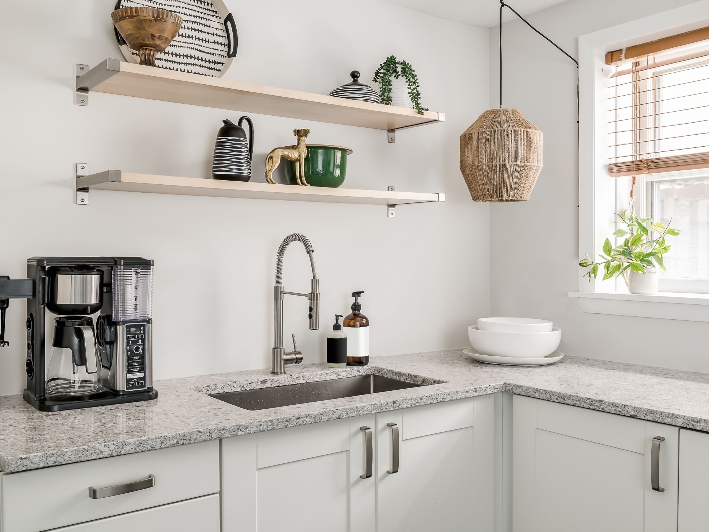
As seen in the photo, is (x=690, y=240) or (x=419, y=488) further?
(x=690, y=240)

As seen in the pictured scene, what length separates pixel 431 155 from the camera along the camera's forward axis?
2748 mm

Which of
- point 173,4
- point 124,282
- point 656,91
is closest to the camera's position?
point 124,282

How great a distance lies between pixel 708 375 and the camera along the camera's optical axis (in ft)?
7.10

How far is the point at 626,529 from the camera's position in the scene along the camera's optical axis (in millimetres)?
1734

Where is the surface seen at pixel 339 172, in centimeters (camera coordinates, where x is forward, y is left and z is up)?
(220, 5, 33)

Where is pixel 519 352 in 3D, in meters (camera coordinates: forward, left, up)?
(2.33, -0.61, -0.32)

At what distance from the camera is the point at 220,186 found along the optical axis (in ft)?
6.26

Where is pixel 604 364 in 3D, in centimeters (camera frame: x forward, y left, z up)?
(240, -96, -38)

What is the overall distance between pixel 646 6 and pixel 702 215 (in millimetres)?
817

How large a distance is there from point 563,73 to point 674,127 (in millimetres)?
503

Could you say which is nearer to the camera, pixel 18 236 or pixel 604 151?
pixel 18 236

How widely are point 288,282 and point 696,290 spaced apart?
1530 millimetres

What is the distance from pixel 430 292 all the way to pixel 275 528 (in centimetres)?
138

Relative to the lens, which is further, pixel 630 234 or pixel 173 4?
pixel 630 234

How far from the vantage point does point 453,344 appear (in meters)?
2.84

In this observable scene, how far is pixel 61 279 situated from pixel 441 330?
1.65 m

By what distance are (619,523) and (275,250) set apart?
1406mm

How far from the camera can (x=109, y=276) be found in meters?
1.74

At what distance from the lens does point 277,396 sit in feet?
7.04

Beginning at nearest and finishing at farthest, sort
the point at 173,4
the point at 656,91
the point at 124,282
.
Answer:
the point at 124,282 < the point at 173,4 < the point at 656,91

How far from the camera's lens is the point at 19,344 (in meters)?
1.84

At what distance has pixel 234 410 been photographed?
5.41 feet
